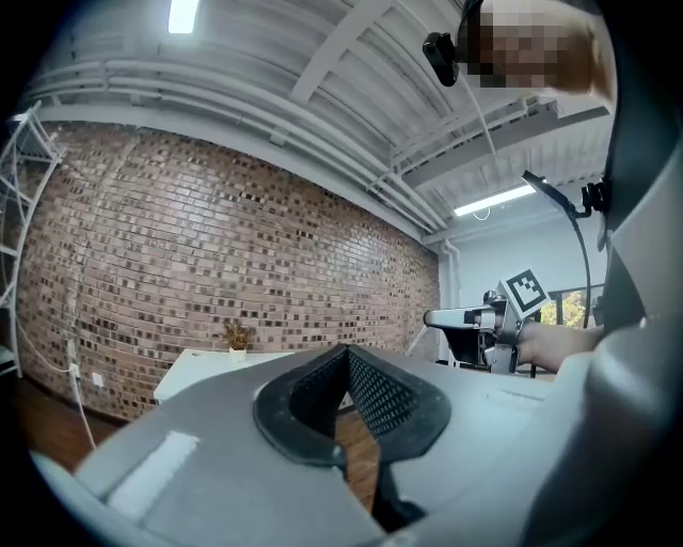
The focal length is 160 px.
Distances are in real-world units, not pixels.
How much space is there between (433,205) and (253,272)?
9.637ft

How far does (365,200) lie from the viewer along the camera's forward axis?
2.002m

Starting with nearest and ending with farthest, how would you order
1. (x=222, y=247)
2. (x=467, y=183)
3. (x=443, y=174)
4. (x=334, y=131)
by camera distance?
(x=222, y=247) → (x=334, y=131) → (x=443, y=174) → (x=467, y=183)

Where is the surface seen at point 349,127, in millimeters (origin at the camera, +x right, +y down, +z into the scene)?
(60, -1528, 1385)

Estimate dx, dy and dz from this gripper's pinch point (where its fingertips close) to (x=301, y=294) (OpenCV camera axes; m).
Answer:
(-0.363, 0.145, 1.205)

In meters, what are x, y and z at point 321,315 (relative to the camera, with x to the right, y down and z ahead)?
(-0.197, 0.403, 1.400)

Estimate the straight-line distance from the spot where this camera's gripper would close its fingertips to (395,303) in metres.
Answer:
2.117

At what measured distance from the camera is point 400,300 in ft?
7.075

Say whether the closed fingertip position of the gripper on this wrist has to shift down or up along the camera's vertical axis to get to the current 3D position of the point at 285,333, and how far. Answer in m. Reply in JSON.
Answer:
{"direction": "down", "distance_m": 0.446}

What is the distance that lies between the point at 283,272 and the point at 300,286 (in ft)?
0.606

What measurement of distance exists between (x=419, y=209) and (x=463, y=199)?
101.9cm

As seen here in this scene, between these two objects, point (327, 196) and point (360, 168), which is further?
point (327, 196)

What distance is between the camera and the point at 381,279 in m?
1.962

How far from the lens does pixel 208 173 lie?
3.057 ft

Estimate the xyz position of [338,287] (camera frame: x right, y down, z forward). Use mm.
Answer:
(-49, 168, 1556)

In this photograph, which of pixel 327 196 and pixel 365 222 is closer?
pixel 327 196

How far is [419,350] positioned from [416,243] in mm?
1856

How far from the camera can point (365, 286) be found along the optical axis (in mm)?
1776

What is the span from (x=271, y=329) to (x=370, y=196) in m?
1.988

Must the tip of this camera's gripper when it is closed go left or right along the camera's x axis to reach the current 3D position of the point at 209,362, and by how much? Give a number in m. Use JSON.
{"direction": "left", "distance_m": 0.769}

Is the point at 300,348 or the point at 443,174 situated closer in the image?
the point at 300,348

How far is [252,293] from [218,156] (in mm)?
1195

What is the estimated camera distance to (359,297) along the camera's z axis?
169.9cm

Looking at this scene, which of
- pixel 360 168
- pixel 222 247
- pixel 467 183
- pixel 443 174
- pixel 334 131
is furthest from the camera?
pixel 467 183

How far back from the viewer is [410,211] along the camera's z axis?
7.471 ft

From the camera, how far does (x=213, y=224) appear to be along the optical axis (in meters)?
0.955

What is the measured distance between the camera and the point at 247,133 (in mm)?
1128
